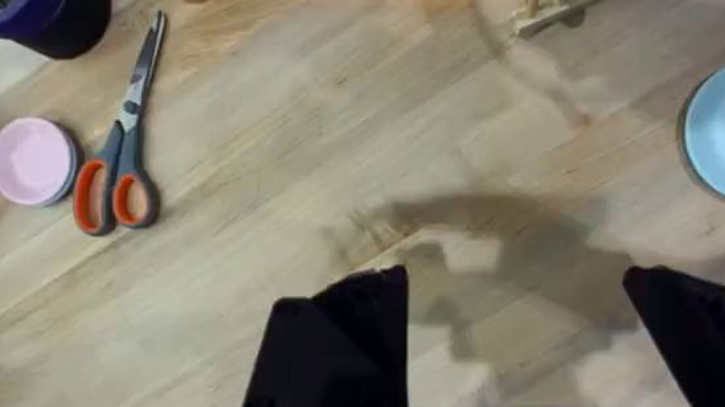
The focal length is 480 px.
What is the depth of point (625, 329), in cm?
38.5
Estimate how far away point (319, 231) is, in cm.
41.8
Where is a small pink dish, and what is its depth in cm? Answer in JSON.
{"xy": [31, 161], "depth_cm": 44.1}
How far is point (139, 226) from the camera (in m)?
0.432
